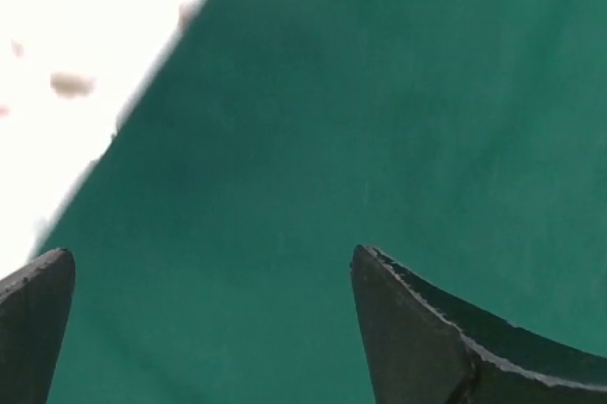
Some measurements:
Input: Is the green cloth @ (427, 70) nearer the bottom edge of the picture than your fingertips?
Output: nope
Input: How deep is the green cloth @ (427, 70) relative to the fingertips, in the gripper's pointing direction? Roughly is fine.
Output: 8 centimetres
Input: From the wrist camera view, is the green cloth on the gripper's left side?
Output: nope
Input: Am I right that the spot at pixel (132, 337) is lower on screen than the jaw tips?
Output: yep
